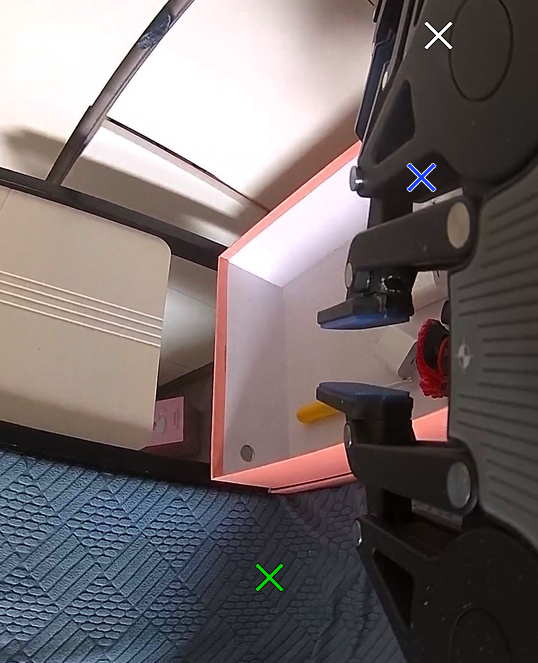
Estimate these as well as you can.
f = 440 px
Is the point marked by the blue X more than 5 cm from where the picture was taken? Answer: yes
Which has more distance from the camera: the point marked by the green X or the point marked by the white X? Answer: the point marked by the green X
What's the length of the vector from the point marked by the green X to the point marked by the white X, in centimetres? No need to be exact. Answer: approx. 52 cm
